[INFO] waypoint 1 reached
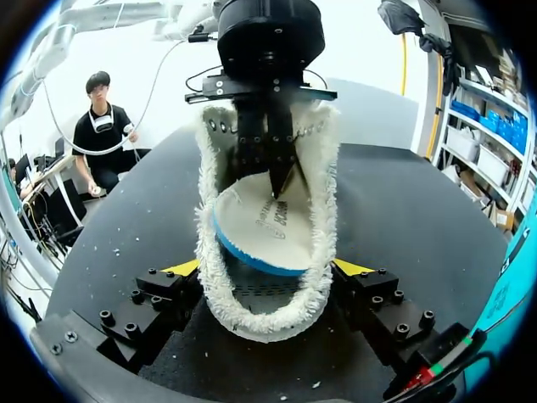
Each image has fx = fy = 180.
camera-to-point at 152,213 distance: 17.1 centimeters.
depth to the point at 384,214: 16.6 centimeters.
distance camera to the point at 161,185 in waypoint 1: 21.7 centimeters.
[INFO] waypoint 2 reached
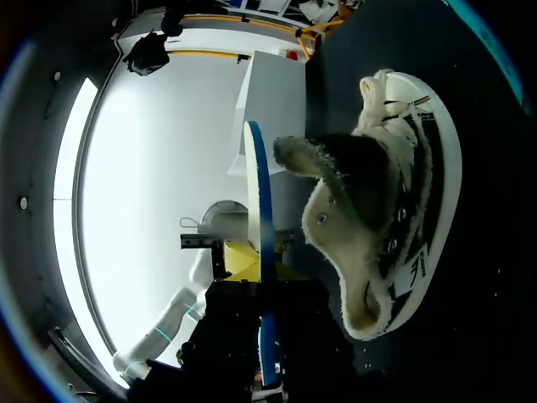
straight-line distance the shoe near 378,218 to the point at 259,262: 6.9 centimeters.
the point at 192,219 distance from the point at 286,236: 140.1 centimeters.
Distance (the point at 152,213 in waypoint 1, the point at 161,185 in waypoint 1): 6.1 centimeters.
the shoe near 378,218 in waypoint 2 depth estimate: 7.3 centimeters.
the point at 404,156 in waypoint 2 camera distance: 8.2 centimeters.
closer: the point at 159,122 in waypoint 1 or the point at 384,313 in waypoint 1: The point at 384,313 in waypoint 1.
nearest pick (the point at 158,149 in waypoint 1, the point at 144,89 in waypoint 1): The point at 158,149 in waypoint 1.
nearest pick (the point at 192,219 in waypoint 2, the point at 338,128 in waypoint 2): The point at 338,128 in waypoint 2.
